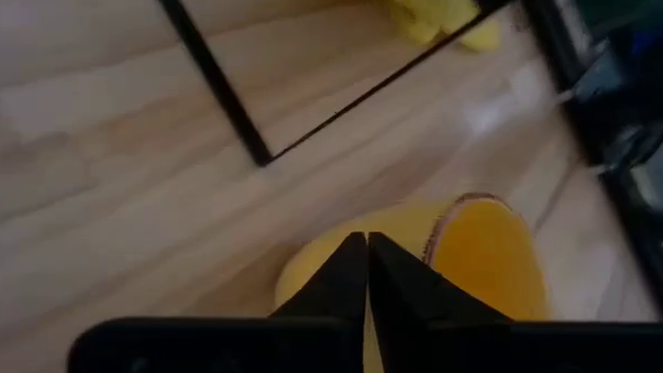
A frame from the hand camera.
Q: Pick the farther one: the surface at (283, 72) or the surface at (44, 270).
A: The surface at (283, 72).
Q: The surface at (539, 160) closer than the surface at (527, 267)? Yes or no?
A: No.
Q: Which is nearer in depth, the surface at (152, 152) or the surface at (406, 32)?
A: The surface at (152, 152).
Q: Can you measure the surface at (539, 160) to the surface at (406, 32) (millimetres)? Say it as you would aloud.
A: Two hundred fifteen millimetres.
